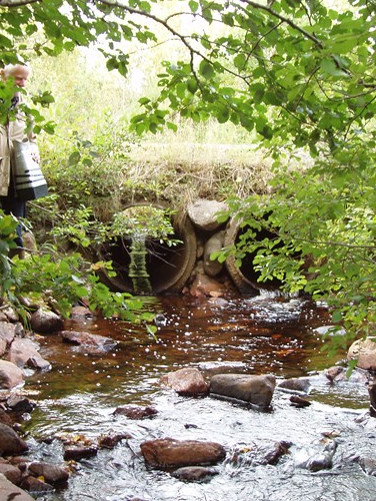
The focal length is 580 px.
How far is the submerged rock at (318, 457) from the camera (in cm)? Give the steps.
Endpoints: (337, 442), (310, 471)
Actual size ≈ 22.9 cm
Apparent size = √((337 - 310)² + (471 - 442)²) = 40 px
Depth = focal length · actual size / apparent size = 580 · 22.9 / 40 = 332.1 cm
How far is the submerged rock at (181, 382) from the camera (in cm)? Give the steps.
Endpoints: (160, 382), (208, 382)
Actual size ≈ 37.7 cm
Apparent size = 208 - 160 = 48 px
Depth = focal length · actual size / apparent size = 580 · 37.7 / 48 = 455.5 cm
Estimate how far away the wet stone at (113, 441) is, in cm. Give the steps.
Endpoints: (98, 443), (130, 437)
Actual size ≈ 20.4 cm
Apparent size = √((130 - 98)² + (443 - 437)²) = 33 px
Depth = focal length · actual size / apparent size = 580 · 20.4 / 33 = 358.5 cm
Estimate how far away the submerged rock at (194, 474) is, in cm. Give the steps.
Endpoints: (170, 473), (218, 473)
Actual size ≈ 26.2 cm
Apparent size = 218 - 170 = 48 px
Depth = focal length · actual size / apparent size = 580 · 26.2 / 48 = 316.6 cm
